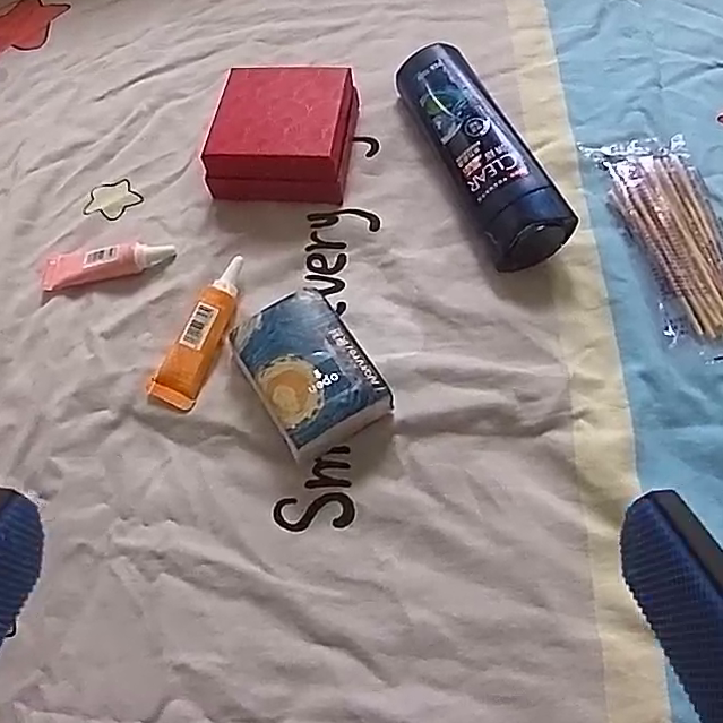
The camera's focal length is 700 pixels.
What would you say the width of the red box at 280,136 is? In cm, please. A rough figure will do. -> around 7cm
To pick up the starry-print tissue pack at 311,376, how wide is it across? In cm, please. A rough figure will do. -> around 5cm
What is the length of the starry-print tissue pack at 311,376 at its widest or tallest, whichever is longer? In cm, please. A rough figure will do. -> around 7cm
